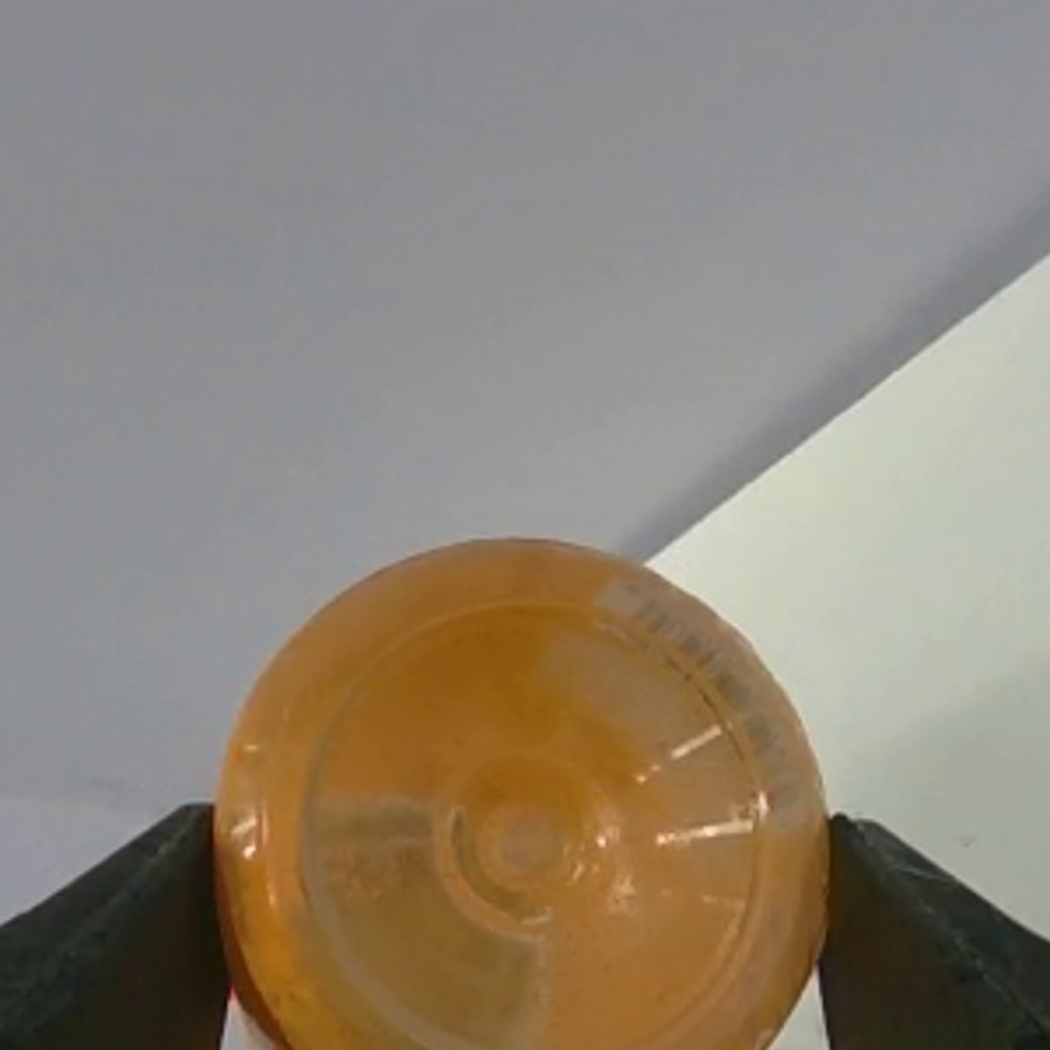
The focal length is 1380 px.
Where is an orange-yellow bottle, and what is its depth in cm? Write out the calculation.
Pixel: (519, 817)
Edge pixels: (218, 852), (824, 852)
Size in the image = 824 − 218 = 606 px
True size ≈ 5.8 cm
Depth = focal length × true size ÷ size in the image = 1380 × 5.8 ÷ 606 = 13.2 cm
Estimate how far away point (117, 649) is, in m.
0.792
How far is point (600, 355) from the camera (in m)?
0.584
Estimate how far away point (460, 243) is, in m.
0.518
